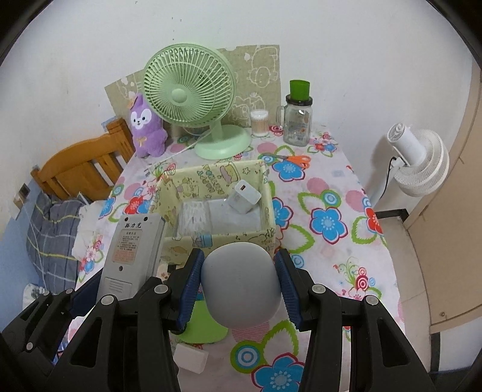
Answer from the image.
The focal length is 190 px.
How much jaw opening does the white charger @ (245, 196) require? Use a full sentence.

The width across the white charger @ (245, 196) works out to 45 millimeters.

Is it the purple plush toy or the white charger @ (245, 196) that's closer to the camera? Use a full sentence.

Looking at the purple plush toy and the white charger @ (245, 196), the camera sits closer to the white charger.

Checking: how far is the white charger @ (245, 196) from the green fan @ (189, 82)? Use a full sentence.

From the white charger @ (245, 196) to the green fan @ (189, 82) it is 247 millimeters.

